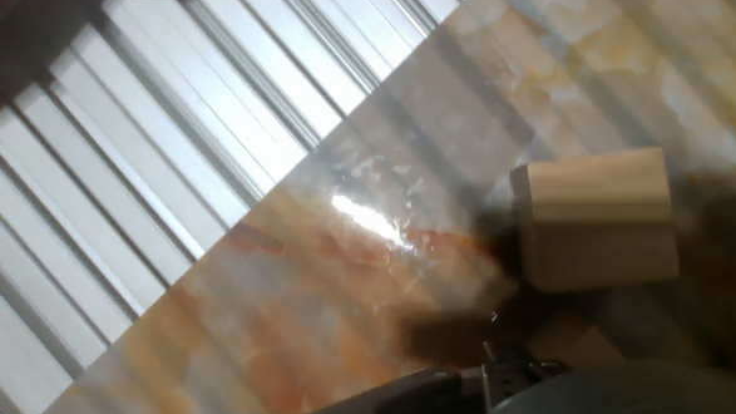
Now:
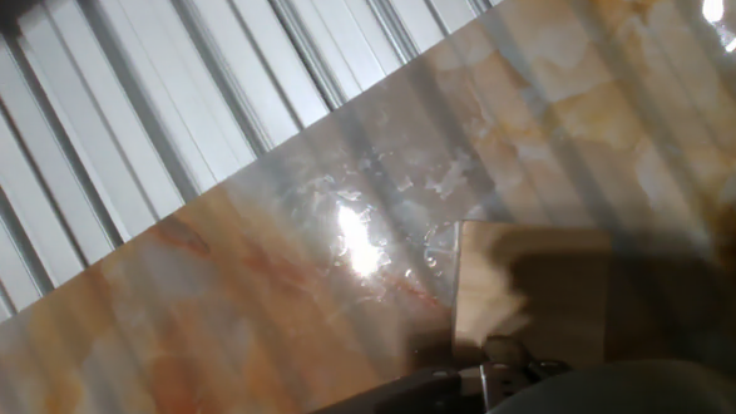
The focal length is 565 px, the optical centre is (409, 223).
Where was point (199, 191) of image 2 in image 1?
[261, 194]
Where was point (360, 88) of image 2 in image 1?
[390, 67]
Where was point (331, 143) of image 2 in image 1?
[374, 124]
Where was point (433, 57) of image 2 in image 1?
[452, 23]
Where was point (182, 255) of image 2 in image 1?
[257, 257]
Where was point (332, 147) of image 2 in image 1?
[376, 127]
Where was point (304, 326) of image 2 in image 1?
[385, 299]
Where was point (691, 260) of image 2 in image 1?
[727, 163]
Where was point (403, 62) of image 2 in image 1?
[425, 33]
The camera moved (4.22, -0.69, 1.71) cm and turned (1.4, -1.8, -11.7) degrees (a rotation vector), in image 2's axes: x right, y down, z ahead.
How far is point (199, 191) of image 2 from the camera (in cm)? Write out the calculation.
Match in image 1: (261, 194)
Lens distortion: small
Corrected for the turn = (261, 194) rotated by (-1.4, 1.8, 11.7) degrees = (287, 181)
Disparity in x = 287 - 199 = 88 px
Pixels from centre = 287 - 409 = -122 px
Depth = (focal length × move right - pixels from centre × move ahead) / disparity = (565 × 4.22 - (-122) × 1.71) / 88 = (2384.3 - (-208.62)) / 88 = 2592.92 / 88 = 29.5 cm
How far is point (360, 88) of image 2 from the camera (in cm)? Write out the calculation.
Match in image 1: (390, 67)
Lens distortion: small
Corrected for the turn = (390, 67) rotated by (-1.4, 1.8, 11.7) degrees = (438, 83)
Disparity in x = 438 - 360 = 78 px
Pixels from centre = 438 - 409 = 29 px
Depth = (focal length × move right - pixels from centre × move ahead) / disparity = (565 × 4.22 - 29 × 1.71) / 78 = (2384.3 - 49.59) / 78 = 2334.71 / 78 = 29.9 cm
